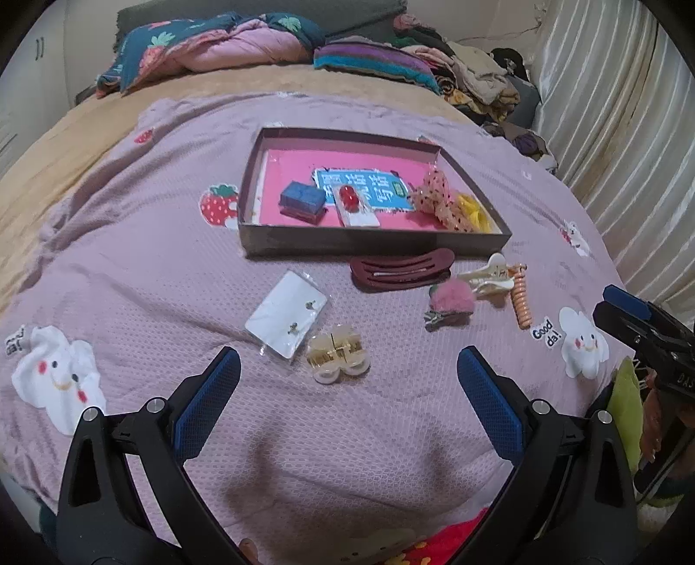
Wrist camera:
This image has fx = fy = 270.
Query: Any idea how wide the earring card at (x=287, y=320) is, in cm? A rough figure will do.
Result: 4 centimetres
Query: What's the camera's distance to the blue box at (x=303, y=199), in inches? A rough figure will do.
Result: 10 inches
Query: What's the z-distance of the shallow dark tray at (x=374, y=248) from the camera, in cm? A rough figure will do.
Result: 25 centimetres
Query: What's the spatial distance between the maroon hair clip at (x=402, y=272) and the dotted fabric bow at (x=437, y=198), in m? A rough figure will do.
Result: 0.12 metres
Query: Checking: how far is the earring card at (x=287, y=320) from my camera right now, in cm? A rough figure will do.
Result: 19 centimetres
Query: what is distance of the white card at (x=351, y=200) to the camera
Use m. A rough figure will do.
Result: 0.28 metres
